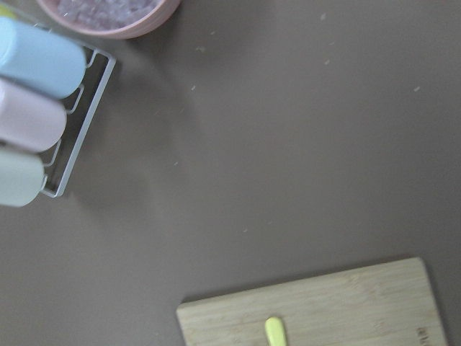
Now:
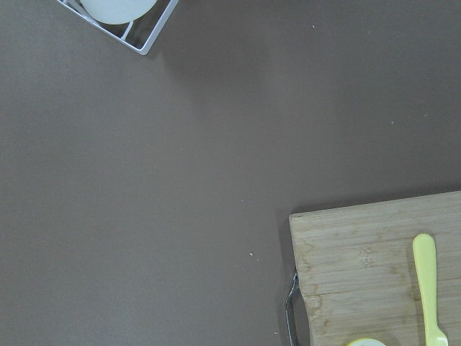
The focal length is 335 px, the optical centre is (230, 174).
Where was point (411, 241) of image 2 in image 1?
[264, 323]
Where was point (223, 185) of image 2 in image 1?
[130, 285]
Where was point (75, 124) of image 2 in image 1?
[24, 249]
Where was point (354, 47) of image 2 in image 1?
[209, 173]
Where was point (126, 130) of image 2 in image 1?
[58, 250]
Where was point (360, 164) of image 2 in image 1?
[226, 263]
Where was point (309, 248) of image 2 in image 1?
[192, 330]
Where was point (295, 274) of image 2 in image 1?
out of view
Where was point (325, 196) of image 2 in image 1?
[203, 289]
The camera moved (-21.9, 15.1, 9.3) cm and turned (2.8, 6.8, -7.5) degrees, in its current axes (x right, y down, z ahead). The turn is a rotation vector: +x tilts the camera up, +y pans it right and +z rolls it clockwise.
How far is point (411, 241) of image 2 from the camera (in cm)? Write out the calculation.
Match in image 1: (264, 323)
Lens distortion: small
Corrected for the turn = (264, 323) rotated by (-2.8, -6.8, 7.5) degrees = (203, 343)
Parallax in x = 203 - 411 = -208 px
Pixels from centre = 203 - 230 = -27 px
Depth = (focal length * move right - pixels from centre * move ahead) / parallax = (335 * (-21.9) - (-27) * 9.3) / (-208) = (-7336.5 - (-251.1)) / (-208) = -7085.4 / (-208) = 34.1 cm
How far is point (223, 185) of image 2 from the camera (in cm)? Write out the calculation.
Match in image 1: (130, 285)
Lens distortion: small
Corrected for the turn = (130, 285) rotated by (-2.8, -6.8, 7.5) degrees = (67, 291)
Parallax in x = 67 - 223 = -156 px
Pixels from centre = 67 - 230 = -163 px
Depth = (focal length * move right - pixels from centre * move ahead) / parallax = (335 * (-21.9) - (-163) * 9.3) / (-156) = (-7336.5 - (-1515.9)) / (-156) = -5820.6 / (-156) = 37.3 cm
